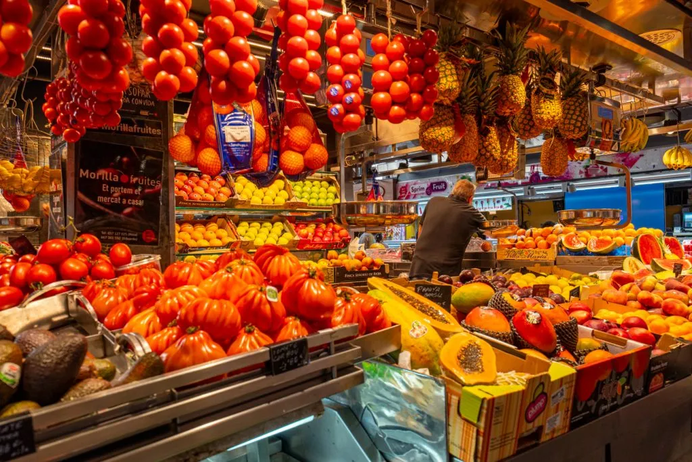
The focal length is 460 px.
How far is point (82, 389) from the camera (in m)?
0.948
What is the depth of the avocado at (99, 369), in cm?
107.0
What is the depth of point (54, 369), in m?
0.940
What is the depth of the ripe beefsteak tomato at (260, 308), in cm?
131.2
